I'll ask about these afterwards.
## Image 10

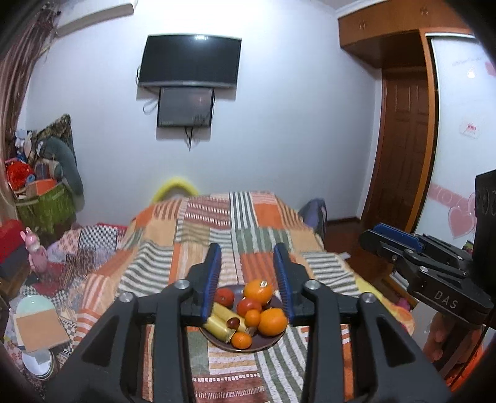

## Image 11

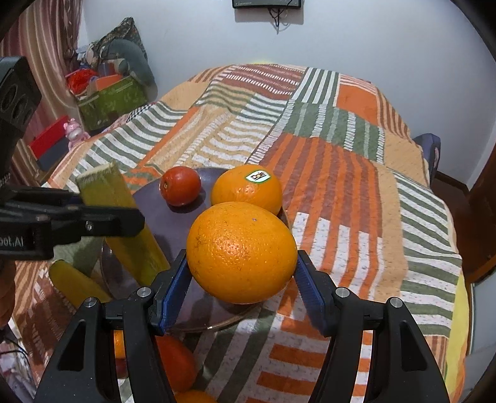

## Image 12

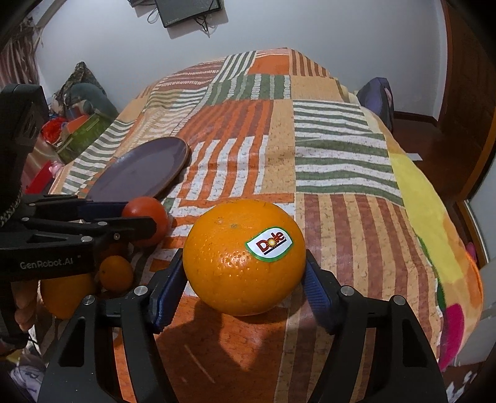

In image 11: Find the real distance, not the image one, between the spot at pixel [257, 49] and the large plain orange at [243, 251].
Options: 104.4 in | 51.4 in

51.4 in

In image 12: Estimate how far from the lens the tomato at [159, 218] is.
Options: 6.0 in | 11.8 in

6.0 in

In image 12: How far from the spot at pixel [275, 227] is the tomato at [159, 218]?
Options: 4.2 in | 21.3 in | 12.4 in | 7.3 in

4.2 in

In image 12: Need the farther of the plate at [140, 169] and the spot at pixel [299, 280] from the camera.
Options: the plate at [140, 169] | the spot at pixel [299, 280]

the plate at [140, 169]

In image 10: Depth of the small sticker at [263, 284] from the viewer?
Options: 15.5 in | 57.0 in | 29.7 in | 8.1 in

15.5 in

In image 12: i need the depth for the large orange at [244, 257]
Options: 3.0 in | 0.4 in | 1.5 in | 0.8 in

3.0 in

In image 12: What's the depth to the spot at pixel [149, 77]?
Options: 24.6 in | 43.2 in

43.2 in

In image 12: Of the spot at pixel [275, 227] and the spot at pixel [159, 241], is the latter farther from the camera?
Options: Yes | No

Yes

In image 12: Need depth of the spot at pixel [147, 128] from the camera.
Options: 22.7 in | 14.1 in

14.1 in

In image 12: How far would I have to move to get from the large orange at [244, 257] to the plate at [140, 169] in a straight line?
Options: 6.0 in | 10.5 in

10.5 in

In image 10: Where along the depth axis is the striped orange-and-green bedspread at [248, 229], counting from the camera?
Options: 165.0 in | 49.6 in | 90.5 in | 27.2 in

27.2 in

